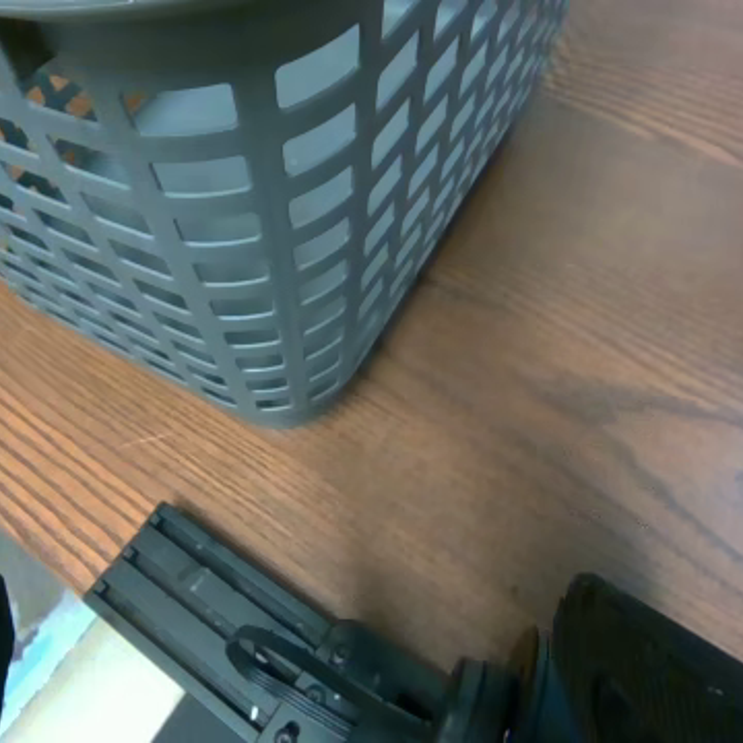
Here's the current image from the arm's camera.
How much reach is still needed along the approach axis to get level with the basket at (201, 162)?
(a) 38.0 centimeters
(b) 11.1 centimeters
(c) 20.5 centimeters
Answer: b
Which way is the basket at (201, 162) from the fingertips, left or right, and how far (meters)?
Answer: 0.019 meters left.
